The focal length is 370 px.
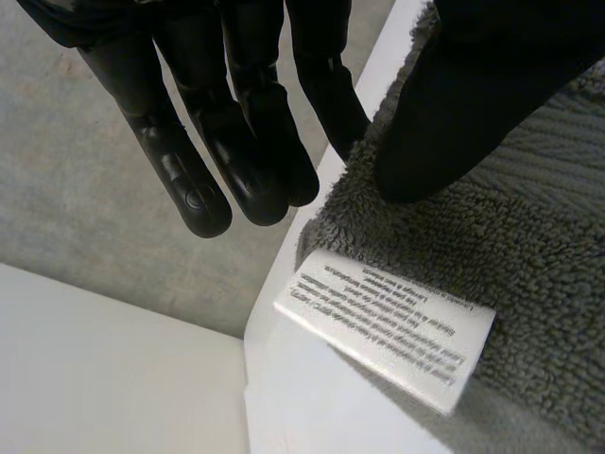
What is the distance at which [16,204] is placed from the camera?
22.26 inches

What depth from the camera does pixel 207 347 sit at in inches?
23.87

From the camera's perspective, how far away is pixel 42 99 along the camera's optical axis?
54.0cm

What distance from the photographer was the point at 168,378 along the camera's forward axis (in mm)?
493

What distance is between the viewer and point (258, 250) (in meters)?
0.665

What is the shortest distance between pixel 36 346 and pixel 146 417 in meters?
0.165

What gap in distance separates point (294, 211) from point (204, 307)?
23.8 cm

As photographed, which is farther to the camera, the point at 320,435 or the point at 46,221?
the point at 46,221

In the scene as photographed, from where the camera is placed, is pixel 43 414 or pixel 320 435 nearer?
pixel 320 435

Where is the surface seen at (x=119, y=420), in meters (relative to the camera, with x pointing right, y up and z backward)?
(-0.199, -0.206, -0.398)

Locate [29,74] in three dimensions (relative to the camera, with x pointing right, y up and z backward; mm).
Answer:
(-394, 225, -530)

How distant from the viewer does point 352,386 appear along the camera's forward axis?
0.293 metres

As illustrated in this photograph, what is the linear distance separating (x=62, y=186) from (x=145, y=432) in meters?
0.393

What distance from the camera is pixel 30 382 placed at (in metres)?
0.396

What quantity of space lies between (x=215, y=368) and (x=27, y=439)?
253 millimetres

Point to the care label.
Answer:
(388, 326)

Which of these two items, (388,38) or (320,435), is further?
(388,38)

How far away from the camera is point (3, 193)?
21.97 inches
